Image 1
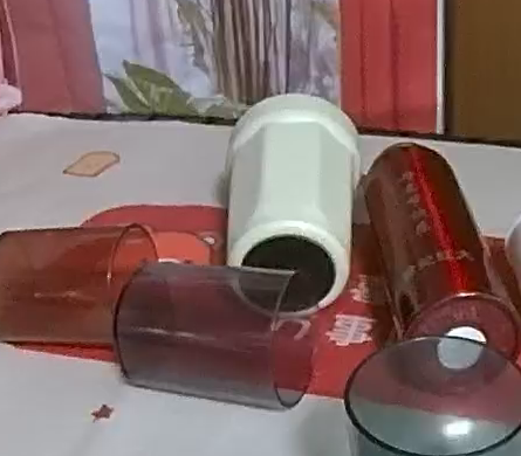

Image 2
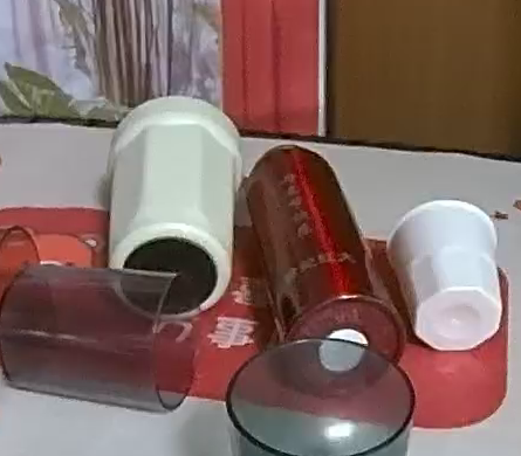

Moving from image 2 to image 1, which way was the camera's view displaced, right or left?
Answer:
Left
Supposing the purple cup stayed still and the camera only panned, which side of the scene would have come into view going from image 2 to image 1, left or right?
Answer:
Left
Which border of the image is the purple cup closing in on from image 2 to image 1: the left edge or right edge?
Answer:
Right edge
